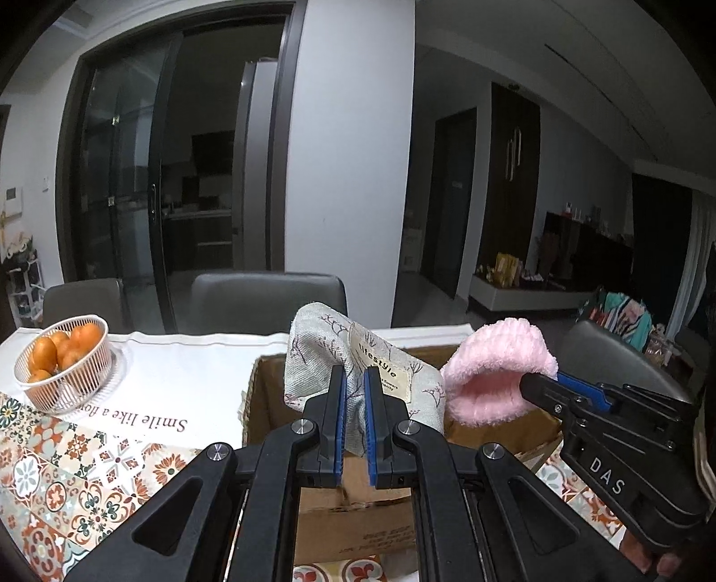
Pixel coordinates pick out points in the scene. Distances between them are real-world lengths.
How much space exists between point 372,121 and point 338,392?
1351 mm

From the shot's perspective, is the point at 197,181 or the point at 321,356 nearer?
the point at 321,356

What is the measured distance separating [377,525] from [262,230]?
1.388m

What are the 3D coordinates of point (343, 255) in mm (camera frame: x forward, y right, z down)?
(1348, -54, -243)

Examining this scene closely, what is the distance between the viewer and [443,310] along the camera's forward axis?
2.561 m

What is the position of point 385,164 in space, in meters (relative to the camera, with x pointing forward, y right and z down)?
(1.201, 0.150, -0.677)

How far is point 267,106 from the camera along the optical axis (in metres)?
1.088

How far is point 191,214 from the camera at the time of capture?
2754mm

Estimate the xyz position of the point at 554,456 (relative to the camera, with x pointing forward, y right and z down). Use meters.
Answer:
(0.271, 0.285, 0.218)

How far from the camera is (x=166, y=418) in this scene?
0.303 metres

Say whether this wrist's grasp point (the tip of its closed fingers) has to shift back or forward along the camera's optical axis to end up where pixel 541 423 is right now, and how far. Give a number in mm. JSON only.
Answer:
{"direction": "forward", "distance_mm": 45}

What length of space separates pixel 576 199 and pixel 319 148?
3028mm

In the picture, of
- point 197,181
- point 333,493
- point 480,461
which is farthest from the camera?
point 197,181

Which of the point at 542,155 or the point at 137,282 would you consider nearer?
the point at 137,282

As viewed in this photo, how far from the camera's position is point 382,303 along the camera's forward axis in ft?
4.920

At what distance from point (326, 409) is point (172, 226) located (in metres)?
3.576

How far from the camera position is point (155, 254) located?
3.992 ft

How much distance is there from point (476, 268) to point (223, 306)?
7.709 feet

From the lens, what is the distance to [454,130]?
2.504 m

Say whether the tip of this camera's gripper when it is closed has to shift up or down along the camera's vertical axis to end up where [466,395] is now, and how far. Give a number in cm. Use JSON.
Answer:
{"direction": "down", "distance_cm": 2.7}

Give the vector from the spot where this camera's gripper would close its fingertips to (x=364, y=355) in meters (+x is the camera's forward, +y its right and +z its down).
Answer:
(0.014, 0.005, -0.008)

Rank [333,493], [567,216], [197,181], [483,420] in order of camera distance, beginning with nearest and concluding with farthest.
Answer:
[483,420] → [333,493] → [567,216] → [197,181]

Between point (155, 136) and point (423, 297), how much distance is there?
8.924 ft

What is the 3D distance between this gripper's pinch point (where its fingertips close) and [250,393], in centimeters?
9.6

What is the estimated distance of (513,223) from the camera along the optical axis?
2246 millimetres

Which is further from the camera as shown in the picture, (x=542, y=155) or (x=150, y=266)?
(x=542, y=155)

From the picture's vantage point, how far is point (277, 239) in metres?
1.259
